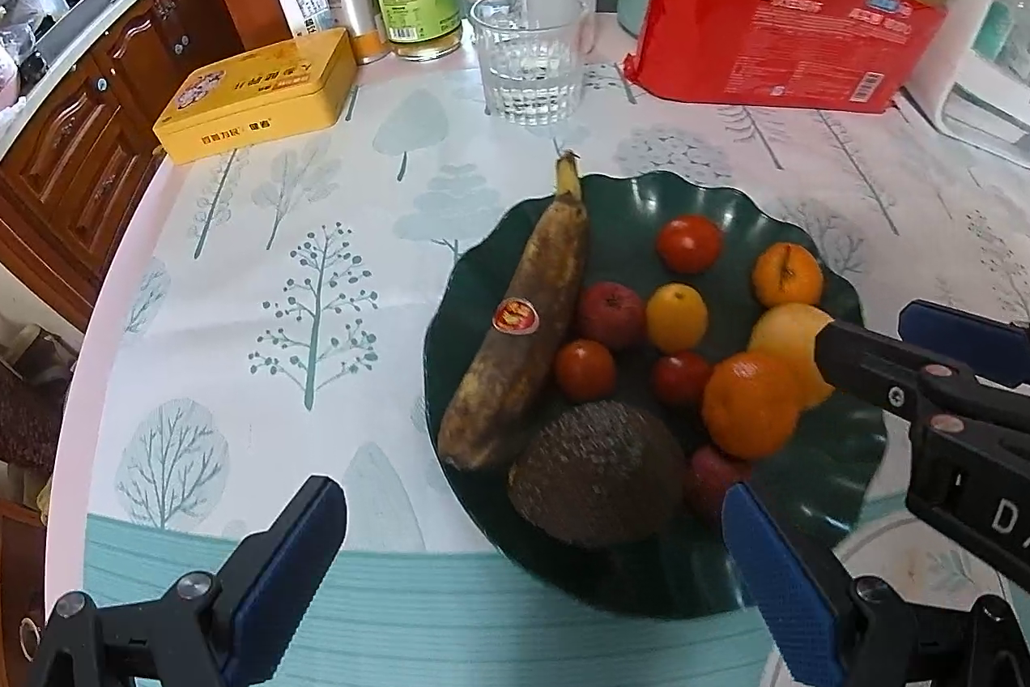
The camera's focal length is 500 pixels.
**Question:** Where would the browned banana be in the camera's coordinate system (x right, y down, z forward)? Give x, y, z in millimetres.
**Answer:** (-18, 28, 198)

